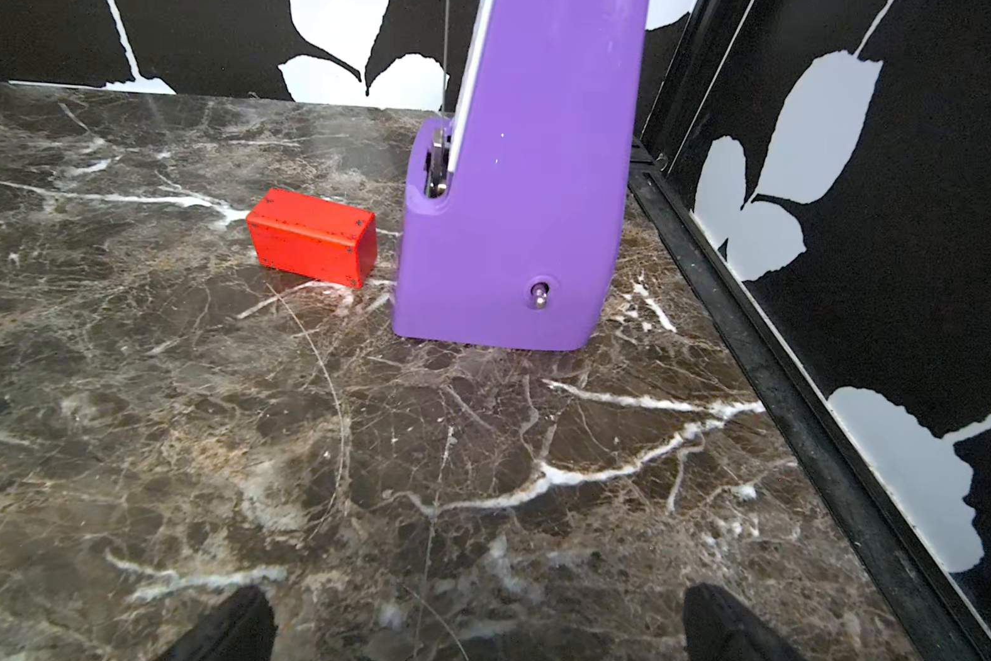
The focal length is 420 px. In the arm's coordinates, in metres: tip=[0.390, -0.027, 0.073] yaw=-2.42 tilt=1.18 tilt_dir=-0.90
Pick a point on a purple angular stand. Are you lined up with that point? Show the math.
Purple angular stand: pixel (525, 222)
Where the gripper would land if it went straight down: (453, 652)
Gap right in the picture ≈ 0.018 m
Gap up in the picture ≈ 0.131 m
Picture right, in the arm's axes = (cos(yaw), sin(yaw)) = (cos(-2.42), sin(-2.42)) = (-0.751, -0.661)
Picture up, in the arm's axes = (-sin(yaw), cos(yaw)) = (0.661, -0.751)
Move = gap right × picture right + gap up × picture up = 0.018 × (-0.751, -0.661) + 0.131 × (0.661, -0.751) = (0.073, -0.110) m
Goal = tip + move = (0.390, -0.027) + (0.073, -0.110) = (0.463, -0.137) m
Distance to move = √(0.073² + (-0.110)²) = 0.132 m
Lined up (within 0.02 m)? 0.132 ≥ 0.02, so no
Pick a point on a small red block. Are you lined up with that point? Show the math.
Small red block: pixel (314, 238)
Where the gripper would land if it went straight down: (453, 652)
Gap right in the picture ≈ -0.080 m
Gap up in the picture ≈ 0.159 m
Picture right, in the arm's axes = (cos(yaw), sin(yaw)) = (cos(-2.42), sin(-2.42)) = (-0.751, -0.661)
Picture up, in the arm's axes = (-sin(yaw), cos(yaw)) = (0.661, -0.751)
Move = gap right × picture right + gap up × picture up = -0.080 × (-0.751, -0.661) + 0.159 × (0.661, -0.751) = (0.165, -0.067) m
Goal = tip + move = (0.390, -0.027) + (0.165, -0.067) = (0.555, -0.094) m
Distance to move = √(0.165² + (-0.067)²) = 0.178 m
Lined up (within 0.02 m)? 0.178 ≥ 0.02, so no
